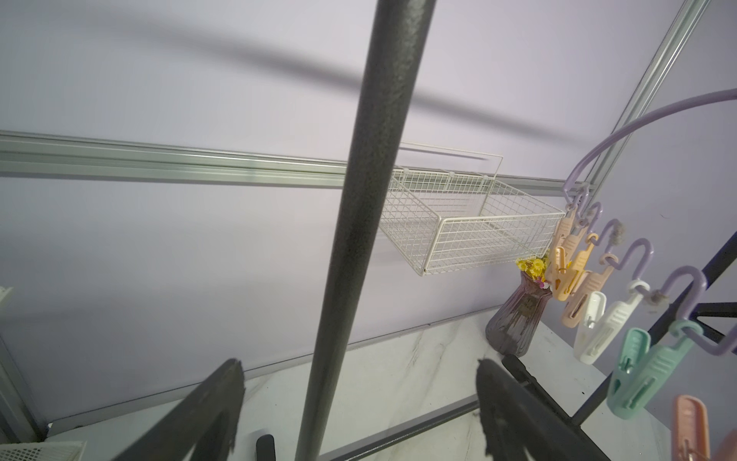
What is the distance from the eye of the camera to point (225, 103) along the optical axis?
305 mm

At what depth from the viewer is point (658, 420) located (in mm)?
593

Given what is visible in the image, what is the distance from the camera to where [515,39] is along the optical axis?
424 mm

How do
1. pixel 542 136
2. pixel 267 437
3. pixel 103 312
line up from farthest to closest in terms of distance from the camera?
pixel 542 136, pixel 267 437, pixel 103 312

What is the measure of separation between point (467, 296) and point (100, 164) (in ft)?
2.628

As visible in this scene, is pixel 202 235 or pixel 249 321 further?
pixel 249 321

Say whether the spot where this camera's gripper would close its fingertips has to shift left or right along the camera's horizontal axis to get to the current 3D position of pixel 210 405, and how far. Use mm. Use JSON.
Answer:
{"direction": "left", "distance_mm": 44}

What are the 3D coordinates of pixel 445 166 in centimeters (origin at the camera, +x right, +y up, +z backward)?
(15.5, 10.7, -48.7)

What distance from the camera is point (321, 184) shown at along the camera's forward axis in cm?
38.5

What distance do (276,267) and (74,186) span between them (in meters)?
0.256

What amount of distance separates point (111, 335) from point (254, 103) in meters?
0.378

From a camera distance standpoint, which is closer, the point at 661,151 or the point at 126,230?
the point at 126,230

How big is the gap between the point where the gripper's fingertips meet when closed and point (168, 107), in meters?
0.337

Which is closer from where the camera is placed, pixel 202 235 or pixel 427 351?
pixel 202 235

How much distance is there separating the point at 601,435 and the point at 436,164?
2.058ft

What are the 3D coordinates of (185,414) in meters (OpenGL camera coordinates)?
(-0.046, -0.045, -0.067)

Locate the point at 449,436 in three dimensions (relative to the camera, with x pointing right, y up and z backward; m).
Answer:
(0.160, -0.360, -0.474)

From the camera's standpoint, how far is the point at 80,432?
38.0 cm

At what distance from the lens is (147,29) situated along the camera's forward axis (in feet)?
0.835

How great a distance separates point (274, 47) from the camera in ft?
0.984

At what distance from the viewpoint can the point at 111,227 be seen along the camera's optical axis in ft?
1.045

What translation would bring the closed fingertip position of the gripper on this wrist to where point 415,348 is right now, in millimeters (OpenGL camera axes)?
(129, -225, -534)

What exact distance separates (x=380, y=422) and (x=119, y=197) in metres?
0.515

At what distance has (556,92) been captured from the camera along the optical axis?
520 mm

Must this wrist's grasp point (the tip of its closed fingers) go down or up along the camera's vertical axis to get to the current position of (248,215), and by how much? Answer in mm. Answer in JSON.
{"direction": "up", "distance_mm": 67}

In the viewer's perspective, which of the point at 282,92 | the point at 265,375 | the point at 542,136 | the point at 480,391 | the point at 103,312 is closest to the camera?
the point at 480,391

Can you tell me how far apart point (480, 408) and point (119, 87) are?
390 millimetres
